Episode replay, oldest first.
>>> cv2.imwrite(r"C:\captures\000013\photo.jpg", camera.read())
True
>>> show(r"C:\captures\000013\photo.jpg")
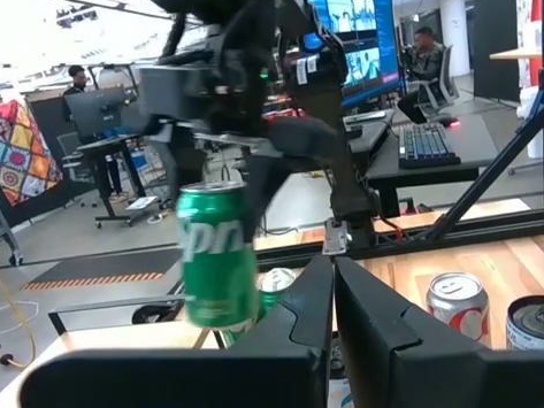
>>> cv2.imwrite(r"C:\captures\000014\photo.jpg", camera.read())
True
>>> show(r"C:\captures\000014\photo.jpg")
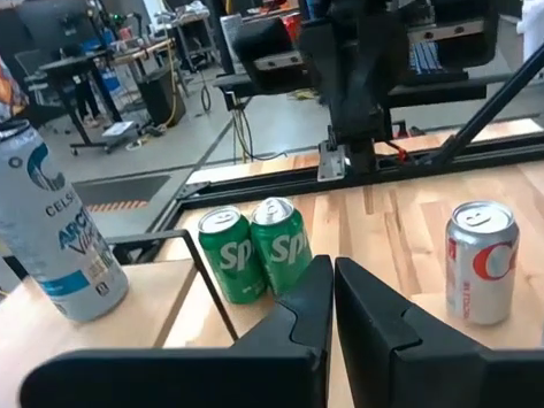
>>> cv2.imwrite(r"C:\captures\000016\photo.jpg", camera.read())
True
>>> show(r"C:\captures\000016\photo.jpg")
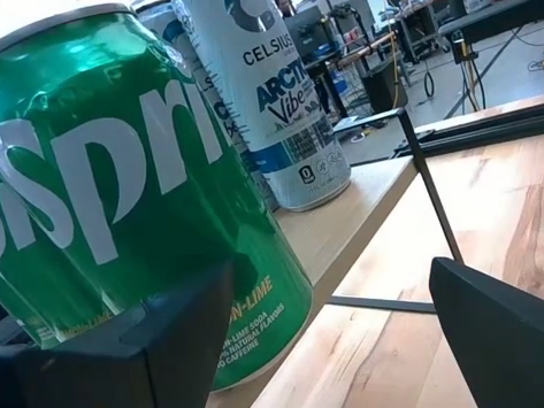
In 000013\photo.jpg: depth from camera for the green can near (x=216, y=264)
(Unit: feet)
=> ~1.0 ft
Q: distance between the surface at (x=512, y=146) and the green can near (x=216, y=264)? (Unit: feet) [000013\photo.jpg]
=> ~1.9 ft
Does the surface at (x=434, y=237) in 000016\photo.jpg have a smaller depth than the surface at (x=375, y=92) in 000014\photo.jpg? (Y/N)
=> N
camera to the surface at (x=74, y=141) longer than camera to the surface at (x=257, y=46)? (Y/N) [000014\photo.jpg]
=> Y
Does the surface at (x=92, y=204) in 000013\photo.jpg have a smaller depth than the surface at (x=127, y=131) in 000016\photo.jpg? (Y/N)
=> N
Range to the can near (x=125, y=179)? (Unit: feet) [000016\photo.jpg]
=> ~0.3 ft
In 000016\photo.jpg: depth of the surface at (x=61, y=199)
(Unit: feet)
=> ~0.3 ft
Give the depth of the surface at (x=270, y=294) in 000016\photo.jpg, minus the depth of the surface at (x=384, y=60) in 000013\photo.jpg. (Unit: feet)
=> -4.0 ft
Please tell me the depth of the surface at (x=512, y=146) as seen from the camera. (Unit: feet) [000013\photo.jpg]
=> ~2.0 ft
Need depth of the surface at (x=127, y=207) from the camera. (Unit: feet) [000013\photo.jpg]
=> ~14.7 ft
